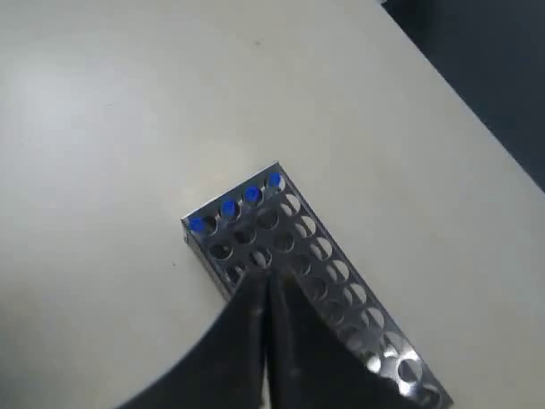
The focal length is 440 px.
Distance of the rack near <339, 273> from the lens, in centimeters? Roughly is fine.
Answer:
~41 centimetres
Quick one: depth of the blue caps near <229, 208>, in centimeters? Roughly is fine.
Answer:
~41 centimetres
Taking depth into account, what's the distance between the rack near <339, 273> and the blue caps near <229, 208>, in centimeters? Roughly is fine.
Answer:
~12 centimetres
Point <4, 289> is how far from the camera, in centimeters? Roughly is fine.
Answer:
~44 centimetres
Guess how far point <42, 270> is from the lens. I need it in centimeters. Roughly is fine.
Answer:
~45 centimetres
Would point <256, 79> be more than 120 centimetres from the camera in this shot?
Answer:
no
